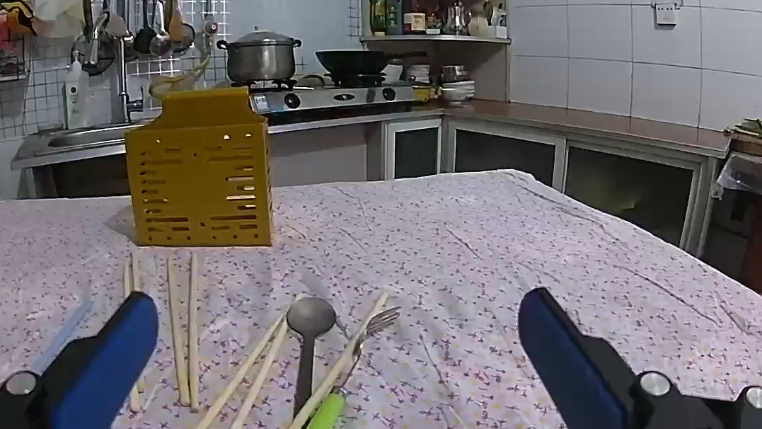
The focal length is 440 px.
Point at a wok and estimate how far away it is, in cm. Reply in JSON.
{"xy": [353, 62], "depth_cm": 167.3}
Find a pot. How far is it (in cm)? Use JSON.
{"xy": [261, 57], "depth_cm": 142.6}
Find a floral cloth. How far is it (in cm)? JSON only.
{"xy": [512, 266], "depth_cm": 37.3}
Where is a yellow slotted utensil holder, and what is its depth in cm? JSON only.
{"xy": [201, 181], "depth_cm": 43.3}
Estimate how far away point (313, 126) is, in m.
1.355
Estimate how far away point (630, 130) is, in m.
1.178
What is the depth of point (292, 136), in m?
1.403
